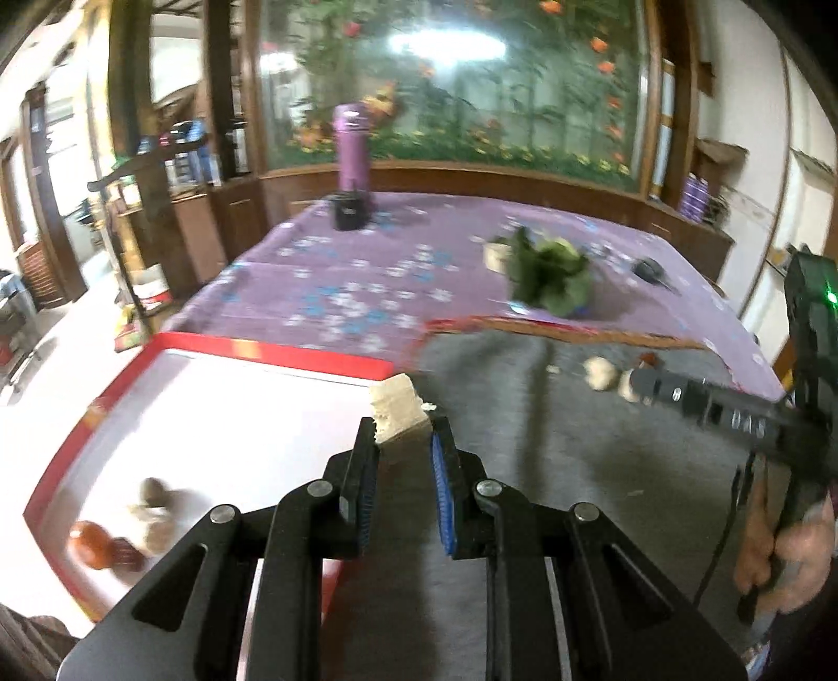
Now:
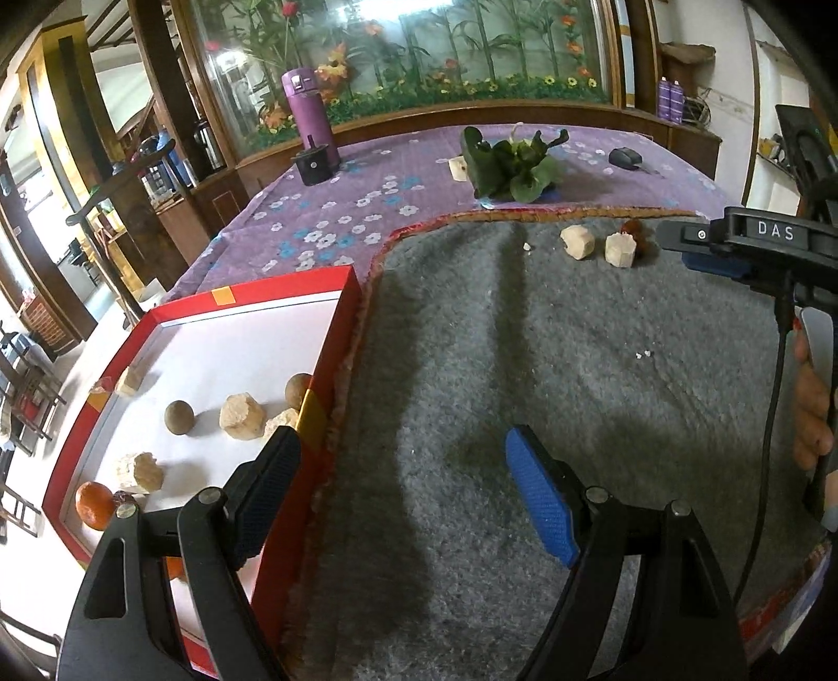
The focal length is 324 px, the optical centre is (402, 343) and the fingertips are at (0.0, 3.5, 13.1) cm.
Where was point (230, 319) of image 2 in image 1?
[250, 372]
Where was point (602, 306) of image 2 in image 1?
[609, 443]
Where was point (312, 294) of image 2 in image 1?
[345, 376]
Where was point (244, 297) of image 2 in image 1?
[271, 357]
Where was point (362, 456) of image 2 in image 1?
[389, 562]
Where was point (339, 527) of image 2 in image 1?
[361, 620]
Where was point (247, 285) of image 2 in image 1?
[277, 345]
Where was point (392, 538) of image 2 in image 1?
[409, 633]
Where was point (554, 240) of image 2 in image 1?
[578, 365]
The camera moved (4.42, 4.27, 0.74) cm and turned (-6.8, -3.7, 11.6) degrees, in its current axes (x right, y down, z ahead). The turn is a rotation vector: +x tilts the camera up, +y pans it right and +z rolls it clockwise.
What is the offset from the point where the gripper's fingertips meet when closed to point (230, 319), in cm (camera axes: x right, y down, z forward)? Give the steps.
In image 1: (250, 372)
Lens distortion: too large to triangulate
Depth by eye ~ 26.6 cm
Right of the camera ~ -15.8 cm
Down from the camera ~ -2.2 cm
Offset = (right, down, depth) - fingertips = (-15.8, -2.2, 26.6) - (0.0, 3.5, 13.1) = (-15.8, -5.7, 13.5) cm
Is that point where the fingertips would close? no
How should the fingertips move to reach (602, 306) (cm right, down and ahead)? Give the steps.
In image 1: (609, 443)
Lens distortion: too large to triangulate
Depth by eye ~ 18.8 cm
Right of the camera ~ 13.6 cm
Down from the camera ~ -2.5 cm
Offset = (right, down, depth) - fingertips = (13.6, -2.5, 18.8) - (0.0, 3.5, 13.1) = (13.6, -6.0, 5.7) cm
Is that point where the fingertips would close? no
